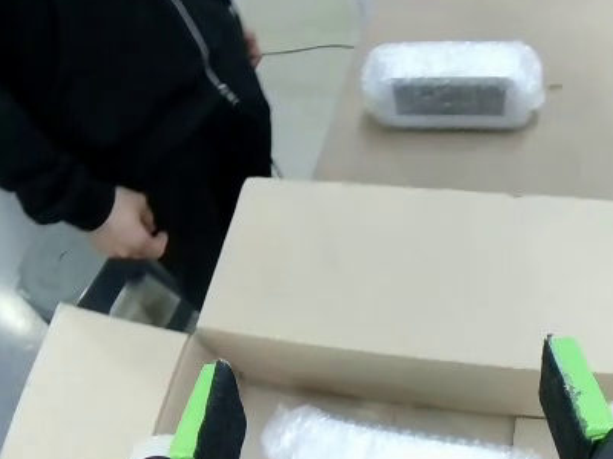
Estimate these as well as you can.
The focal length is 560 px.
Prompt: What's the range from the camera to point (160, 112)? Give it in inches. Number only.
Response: 24.9

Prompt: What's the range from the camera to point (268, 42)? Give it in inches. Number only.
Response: 88.1

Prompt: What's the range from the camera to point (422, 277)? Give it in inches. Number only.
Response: 13.6

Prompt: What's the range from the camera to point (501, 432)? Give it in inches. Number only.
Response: 14.8

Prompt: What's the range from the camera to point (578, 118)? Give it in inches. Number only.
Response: 20.4

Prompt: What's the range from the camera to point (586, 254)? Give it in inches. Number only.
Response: 12.7

